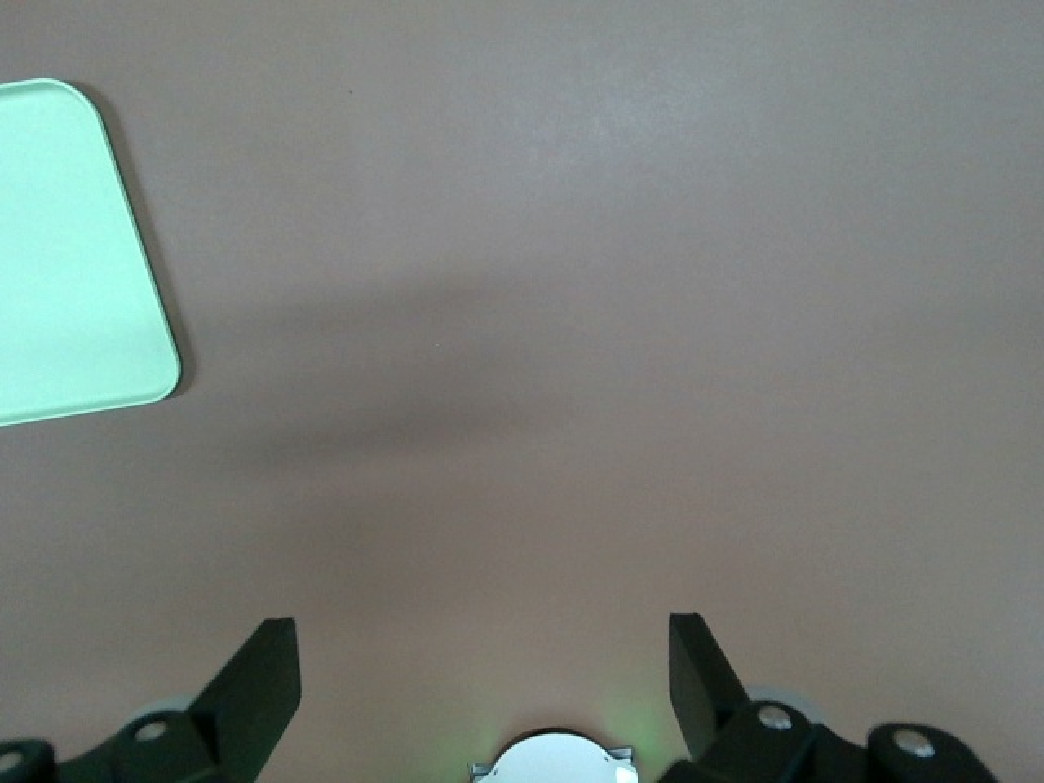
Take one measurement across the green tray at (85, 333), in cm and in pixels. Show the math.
Physical size ~ 26.1 cm
Edges: (89, 103), (89, 411)
Size in pixels = 411 - 103 = 308 px
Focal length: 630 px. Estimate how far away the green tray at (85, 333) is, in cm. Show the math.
Distance from the camera = focal length * physical size / size in pixels = 630 * 26.1 / 308 = 53.4 cm
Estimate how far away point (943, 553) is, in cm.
63.8
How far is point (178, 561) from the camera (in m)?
0.62
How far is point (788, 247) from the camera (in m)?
0.54
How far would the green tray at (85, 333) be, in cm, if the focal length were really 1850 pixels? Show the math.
Distance from the camera = focal length * physical size / size in pixels = 1850 * 26.1 / 308 = 156.8 cm
